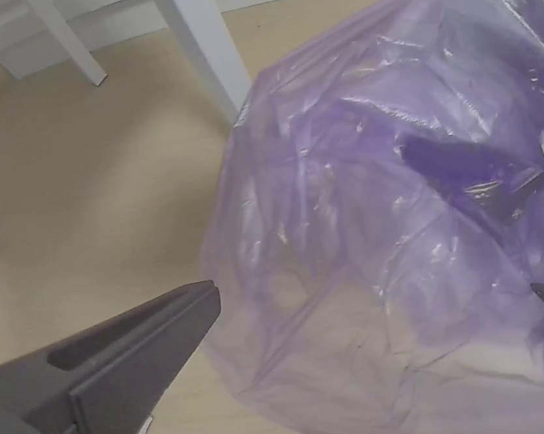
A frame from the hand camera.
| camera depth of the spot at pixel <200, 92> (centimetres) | 47 |
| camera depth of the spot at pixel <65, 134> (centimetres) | 52 |
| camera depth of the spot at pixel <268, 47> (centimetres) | 46 |
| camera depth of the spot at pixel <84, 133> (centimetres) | 50 |
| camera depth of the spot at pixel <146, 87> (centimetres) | 50 |
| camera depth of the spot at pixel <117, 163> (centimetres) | 47 |
